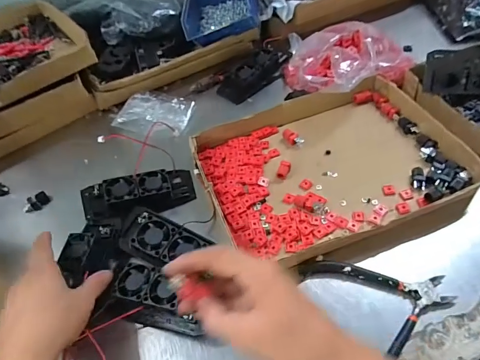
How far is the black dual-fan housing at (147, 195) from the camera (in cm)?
46.1
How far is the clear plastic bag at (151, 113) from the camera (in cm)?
56.5
